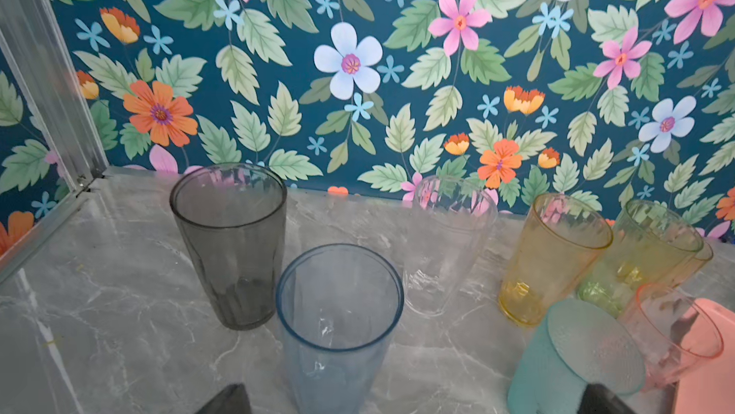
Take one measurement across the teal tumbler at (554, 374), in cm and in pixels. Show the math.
True size ≈ 12.8 cm
Edges: (507, 405), (624, 329)
Size in pixels = √((624 - 507)² + (405 - 329)²) = 140 px
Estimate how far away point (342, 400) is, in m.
0.246
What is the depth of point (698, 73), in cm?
49.7
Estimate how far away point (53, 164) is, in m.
0.456
